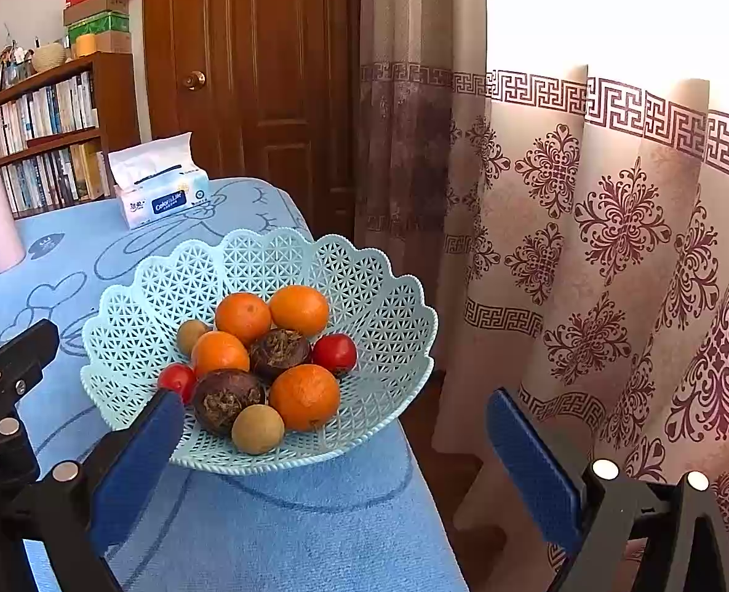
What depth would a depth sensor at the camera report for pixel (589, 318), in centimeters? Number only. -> 38.5
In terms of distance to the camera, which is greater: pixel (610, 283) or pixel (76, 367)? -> pixel (610, 283)
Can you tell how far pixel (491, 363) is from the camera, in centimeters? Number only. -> 71.5
